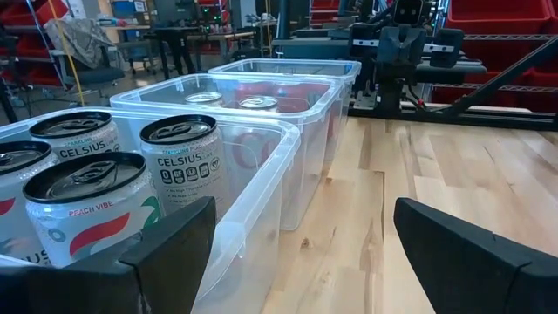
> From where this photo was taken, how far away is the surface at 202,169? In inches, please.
Roughly 7.6 in
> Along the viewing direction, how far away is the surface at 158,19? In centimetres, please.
Roughly 425.6 cm
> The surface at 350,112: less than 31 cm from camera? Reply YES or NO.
NO
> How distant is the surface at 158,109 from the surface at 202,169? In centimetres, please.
Roughly 13.6 cm
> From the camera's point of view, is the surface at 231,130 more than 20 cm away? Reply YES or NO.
YES
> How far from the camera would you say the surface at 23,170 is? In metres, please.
Roughly 0.162 m
